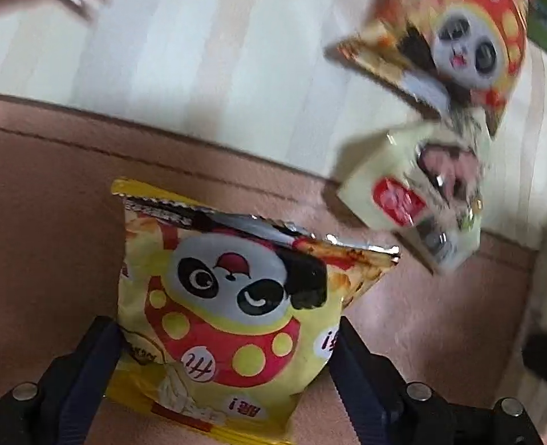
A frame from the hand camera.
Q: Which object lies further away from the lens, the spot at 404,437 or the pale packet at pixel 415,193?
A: The pale packet at pixel 415,193, by depth.
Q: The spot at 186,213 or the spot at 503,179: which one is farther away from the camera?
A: My answer is the spot at 503,179.
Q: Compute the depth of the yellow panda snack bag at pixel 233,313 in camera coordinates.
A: Maybe 8.7 centimetres.
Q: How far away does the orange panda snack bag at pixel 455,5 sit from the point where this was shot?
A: Depth: 9.8 centimetres.
